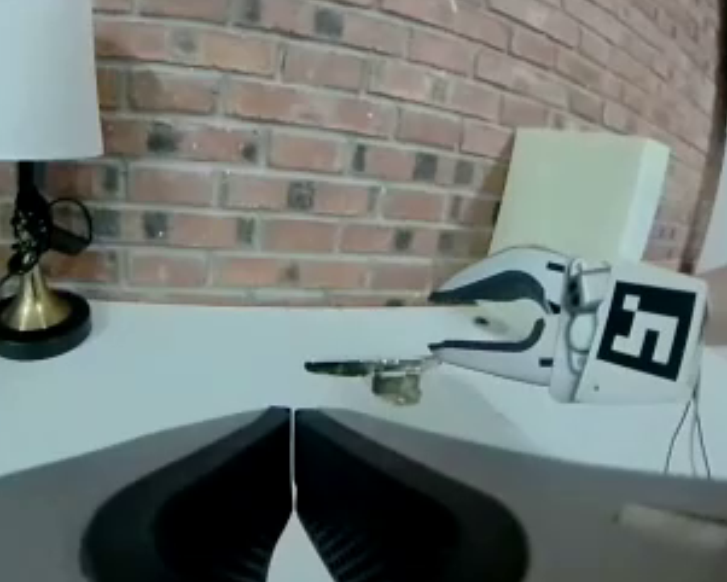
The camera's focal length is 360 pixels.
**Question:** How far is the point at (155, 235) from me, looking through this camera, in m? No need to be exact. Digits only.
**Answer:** 0.42

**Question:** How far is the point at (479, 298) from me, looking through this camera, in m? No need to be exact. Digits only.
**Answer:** 0.31

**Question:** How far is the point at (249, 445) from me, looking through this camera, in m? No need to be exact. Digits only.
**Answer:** 0.09

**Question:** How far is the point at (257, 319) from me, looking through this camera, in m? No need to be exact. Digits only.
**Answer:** 0.49

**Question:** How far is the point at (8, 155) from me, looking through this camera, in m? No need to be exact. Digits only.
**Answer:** 0.20

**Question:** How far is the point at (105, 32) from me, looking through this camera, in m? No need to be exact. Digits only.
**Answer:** 0.29

